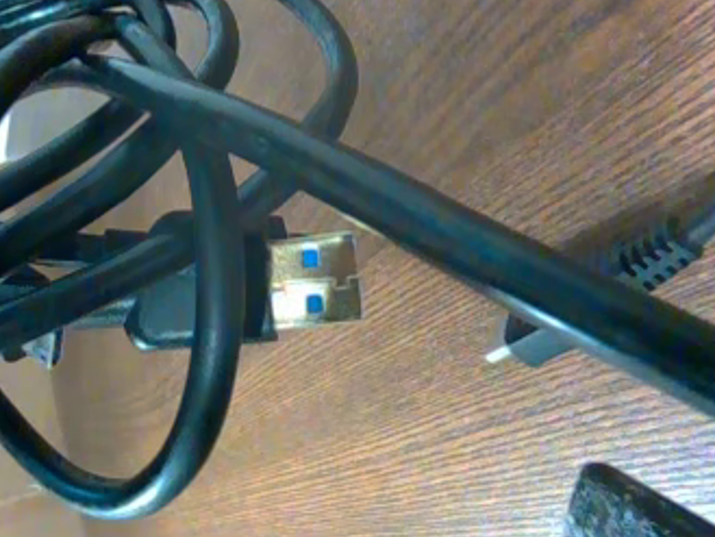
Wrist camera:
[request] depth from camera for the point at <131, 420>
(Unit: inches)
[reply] 21.4 in
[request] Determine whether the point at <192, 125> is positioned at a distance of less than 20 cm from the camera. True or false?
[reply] true
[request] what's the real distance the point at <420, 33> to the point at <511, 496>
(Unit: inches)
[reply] 5.3 in
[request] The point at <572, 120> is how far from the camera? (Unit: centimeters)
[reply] 17.1 cm
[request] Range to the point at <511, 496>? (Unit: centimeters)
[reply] 20.8 cm
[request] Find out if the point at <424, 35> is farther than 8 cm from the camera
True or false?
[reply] true
